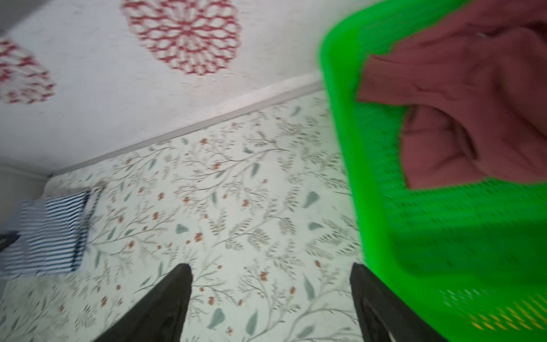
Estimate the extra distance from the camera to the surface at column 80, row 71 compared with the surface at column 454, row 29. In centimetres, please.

Approximately 10.2cm.

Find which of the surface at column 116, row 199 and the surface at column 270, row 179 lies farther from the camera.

It's the surface at column 116, row 199.

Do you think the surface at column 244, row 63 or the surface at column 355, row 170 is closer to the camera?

The surface at column 355, row 170, by the look of it.

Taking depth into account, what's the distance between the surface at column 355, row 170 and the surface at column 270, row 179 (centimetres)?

About 17.2cm, straight-line.

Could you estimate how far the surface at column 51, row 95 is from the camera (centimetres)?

Its depth is about 40.9cm.

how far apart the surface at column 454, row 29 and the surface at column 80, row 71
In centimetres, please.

About 63.6cm apart.

